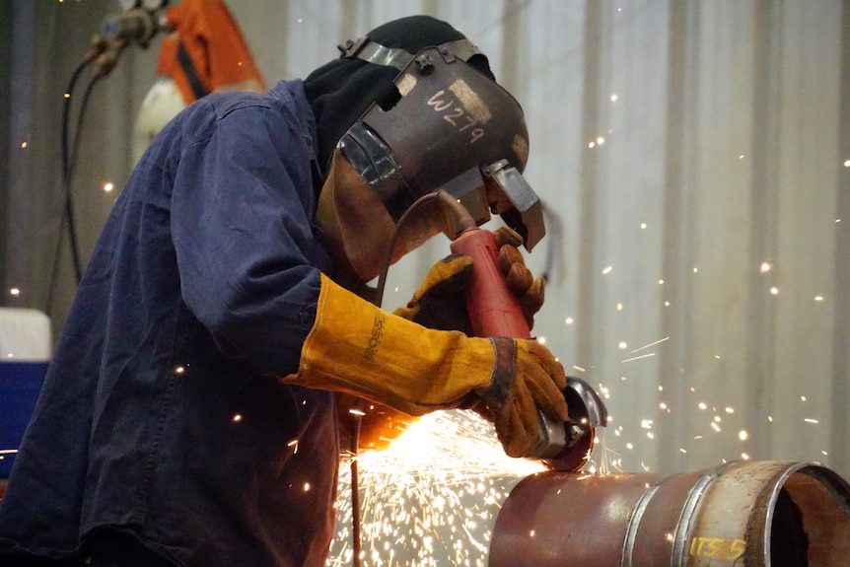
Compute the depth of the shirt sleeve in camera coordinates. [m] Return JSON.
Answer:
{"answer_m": 1.43}
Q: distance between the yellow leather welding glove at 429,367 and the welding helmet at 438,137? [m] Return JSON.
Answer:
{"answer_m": 0.35}
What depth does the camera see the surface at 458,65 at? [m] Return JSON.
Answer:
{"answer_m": 1.72}
